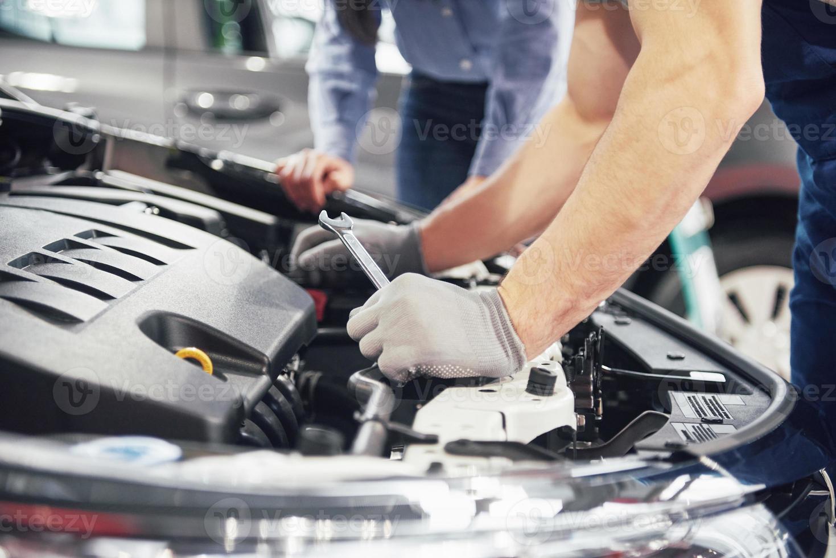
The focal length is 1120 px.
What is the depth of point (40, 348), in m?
0.804
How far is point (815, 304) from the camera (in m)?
1.064
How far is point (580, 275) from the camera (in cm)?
87.1
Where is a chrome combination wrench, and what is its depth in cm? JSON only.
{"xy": [354, 247], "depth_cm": 97.6}
